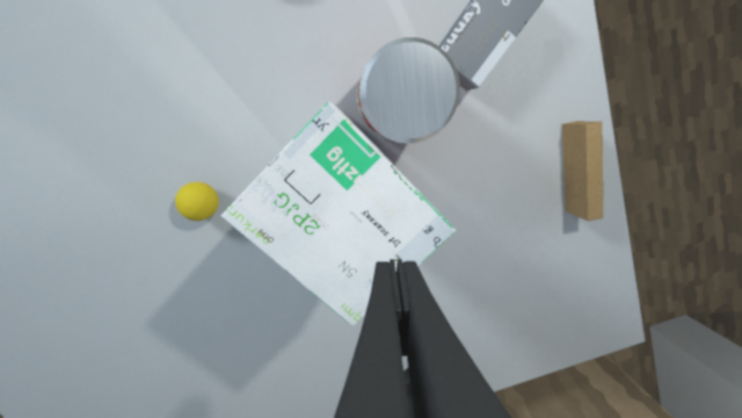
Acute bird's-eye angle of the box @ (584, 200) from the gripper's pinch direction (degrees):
79°
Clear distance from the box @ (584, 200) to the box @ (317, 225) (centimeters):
18.2 cm
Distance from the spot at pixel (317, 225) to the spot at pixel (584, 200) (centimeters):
31.7 cm
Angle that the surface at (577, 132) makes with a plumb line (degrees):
0°
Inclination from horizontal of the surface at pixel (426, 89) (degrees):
0°
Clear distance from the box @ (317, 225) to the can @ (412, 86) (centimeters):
0.9 cm
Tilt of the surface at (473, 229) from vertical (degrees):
90°
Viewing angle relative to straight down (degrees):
15°
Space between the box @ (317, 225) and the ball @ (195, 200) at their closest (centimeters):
8.2 cm
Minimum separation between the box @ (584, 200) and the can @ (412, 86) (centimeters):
14.7 cm
